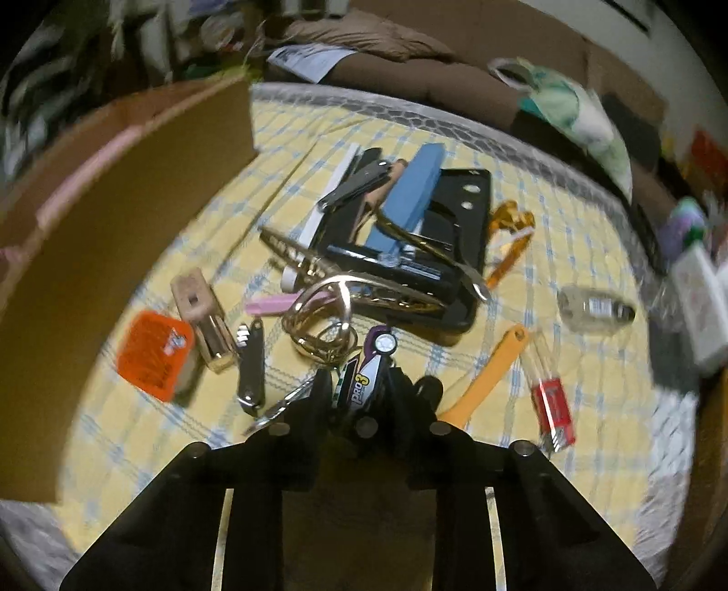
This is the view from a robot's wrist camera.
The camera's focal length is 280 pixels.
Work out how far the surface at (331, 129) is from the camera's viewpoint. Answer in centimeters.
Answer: 27.8 centimeters
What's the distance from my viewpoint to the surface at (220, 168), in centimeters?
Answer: 20.0 centimeters
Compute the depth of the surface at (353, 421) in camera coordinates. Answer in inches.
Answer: 4.1 inches
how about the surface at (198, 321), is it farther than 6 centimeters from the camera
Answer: Yes
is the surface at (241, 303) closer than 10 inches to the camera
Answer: Yes
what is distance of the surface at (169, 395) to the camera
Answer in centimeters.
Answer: 10.6 centimeters
